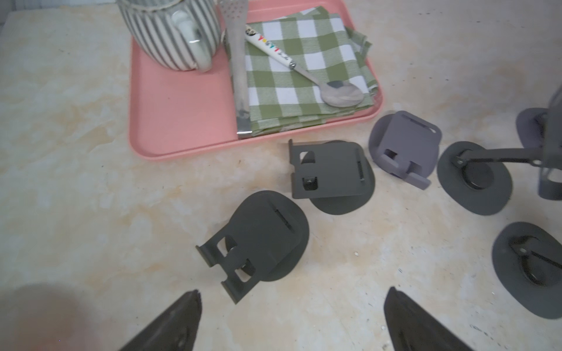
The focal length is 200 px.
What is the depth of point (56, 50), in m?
0.267
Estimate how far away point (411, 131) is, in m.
0.223
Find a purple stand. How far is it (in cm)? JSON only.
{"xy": [404, 149], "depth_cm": 21.7}
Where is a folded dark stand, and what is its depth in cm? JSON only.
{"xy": [259, 240], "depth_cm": 18.5}
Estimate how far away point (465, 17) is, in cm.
31.3
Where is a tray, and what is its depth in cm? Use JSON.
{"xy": [213, 145], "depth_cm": 23.1}
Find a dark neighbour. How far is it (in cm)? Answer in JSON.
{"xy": [331, 173], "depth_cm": 20.4}
